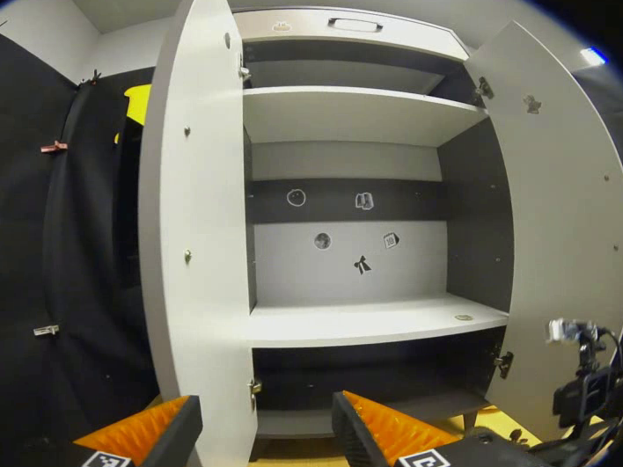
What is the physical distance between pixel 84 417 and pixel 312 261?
107.7cm

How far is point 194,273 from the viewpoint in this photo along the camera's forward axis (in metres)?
0.180

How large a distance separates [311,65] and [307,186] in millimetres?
345

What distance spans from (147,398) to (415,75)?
147.4cm

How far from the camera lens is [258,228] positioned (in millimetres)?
663

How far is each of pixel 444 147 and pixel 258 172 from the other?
1.633ft

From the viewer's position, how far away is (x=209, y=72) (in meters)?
0.220

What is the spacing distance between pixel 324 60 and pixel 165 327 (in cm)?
65.5

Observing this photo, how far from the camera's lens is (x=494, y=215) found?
490 mm

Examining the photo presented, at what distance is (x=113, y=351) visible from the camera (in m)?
0.739

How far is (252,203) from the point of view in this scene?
616mm

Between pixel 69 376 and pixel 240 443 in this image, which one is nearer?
pixel 240 443

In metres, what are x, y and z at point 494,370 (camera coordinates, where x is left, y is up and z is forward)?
(-0.371, -0.276, 0.398)

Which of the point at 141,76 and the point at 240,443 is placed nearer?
the point at 240,443

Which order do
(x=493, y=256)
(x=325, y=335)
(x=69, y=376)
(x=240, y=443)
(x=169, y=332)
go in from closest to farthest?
(x=169, y=332), (x=240, y=443), (x=325, y=335), (x=493, y=256), (x=69, y=376)

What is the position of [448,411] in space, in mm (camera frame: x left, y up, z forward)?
(-280, -360, 384)

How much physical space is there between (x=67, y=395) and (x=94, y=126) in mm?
1177

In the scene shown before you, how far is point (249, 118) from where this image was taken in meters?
0.523

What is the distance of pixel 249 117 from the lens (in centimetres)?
51.6

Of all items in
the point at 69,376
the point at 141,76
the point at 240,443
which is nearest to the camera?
the point at 240,443

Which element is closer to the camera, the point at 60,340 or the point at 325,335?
the point at 325,335

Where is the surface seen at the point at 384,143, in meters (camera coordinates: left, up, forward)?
(-0.199, 0.273, 0.704)

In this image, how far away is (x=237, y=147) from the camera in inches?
14.11
